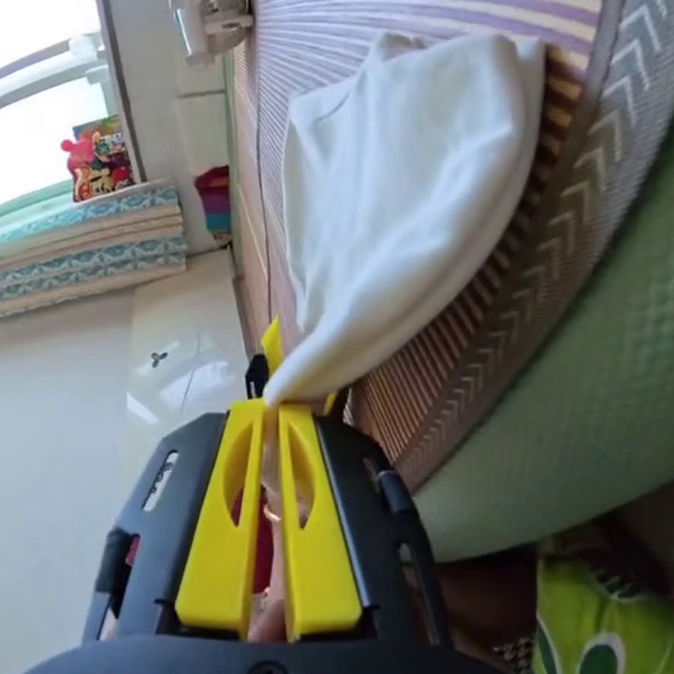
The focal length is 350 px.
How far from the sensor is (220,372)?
1.45 meters

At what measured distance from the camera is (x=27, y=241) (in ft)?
4.60

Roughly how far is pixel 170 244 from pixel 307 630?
202.8 centimetres

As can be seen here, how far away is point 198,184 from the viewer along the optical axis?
1.70m

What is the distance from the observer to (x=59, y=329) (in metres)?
1.64

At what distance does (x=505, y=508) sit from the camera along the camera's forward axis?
8.87 inches

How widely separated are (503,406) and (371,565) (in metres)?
0.16

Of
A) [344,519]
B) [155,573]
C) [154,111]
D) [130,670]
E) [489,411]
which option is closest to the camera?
[130,670]

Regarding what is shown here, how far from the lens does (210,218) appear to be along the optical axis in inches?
73.59

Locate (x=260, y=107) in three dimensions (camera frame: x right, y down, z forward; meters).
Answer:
(-0.140, -0.505, 0.692)

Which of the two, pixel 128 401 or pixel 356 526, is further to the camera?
pixel 128 401

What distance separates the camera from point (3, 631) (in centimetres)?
63.7

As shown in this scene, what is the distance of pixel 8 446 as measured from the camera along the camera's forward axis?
1.16 m

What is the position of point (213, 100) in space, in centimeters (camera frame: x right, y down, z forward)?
(-50.7, -112.6, 143.0)

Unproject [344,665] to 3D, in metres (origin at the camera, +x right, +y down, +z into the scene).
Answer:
(0.004, 0.048, 0.038)

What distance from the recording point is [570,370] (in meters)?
0.16

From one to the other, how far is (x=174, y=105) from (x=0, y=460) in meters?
1.89

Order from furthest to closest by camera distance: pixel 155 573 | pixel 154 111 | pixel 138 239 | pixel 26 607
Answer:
pixel 138 239, pixel 154 111, pixel 26 607, pixel 155 573

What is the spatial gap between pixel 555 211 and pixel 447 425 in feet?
0.53

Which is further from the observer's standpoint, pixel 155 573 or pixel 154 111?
pixel 154 111

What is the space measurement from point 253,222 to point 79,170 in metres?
1.25

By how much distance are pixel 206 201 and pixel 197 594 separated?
201.5cm

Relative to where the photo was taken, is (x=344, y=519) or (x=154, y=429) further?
(x=154, y=429)
